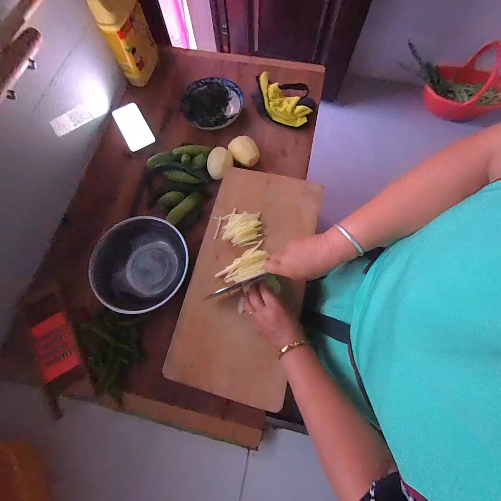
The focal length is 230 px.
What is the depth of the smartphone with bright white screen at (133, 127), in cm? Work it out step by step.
Opposite edges: (123, 106), (144, 148)
Real size ≈ 13.5 cm
Size in the image = sqrt((144 - 123)^2 + (148 - 106)^2) = 47 px
Depth = focal length * real size / size in the image = 230 * 13.5 / 47 = 66.1 cm
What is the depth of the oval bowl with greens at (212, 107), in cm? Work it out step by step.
Opposite edges: (180, 103), (243, 103)
Real size ≈ 18.0 cm
Size in the image = 243 - 180 = 63 px
Depth = focal length * real size / size in the image = 230 * 18.0 / 63 = 65.7 cm
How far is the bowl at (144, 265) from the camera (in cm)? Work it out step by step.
Opposite edges: (88, 265), (188, 265)
Real size ≈ 22.1 cm
Size in the image = 188 - 88 = 100 px
Depth = focal length * real size / size in the image = 230 * 22.1 / 100 = 50.8 cm
